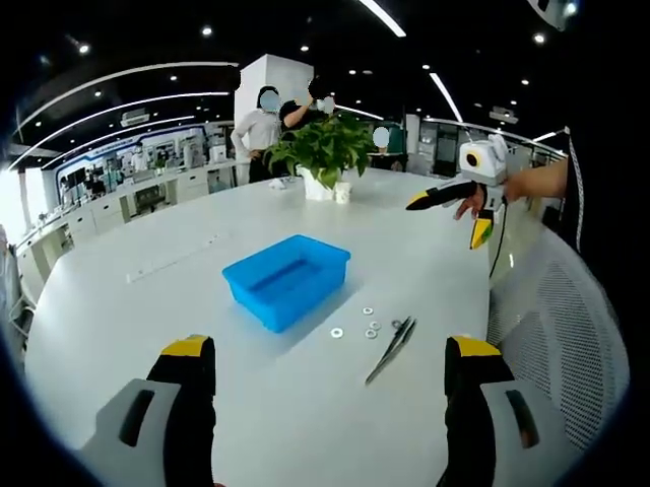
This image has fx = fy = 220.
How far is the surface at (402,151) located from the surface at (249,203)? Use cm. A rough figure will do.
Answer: 148
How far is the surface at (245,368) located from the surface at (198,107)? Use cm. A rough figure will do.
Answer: 563
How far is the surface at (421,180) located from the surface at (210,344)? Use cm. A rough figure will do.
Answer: 159
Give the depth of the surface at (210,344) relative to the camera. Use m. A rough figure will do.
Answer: 0.09
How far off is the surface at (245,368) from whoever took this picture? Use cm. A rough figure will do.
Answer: 20
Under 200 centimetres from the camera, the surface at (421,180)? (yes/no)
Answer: Yes
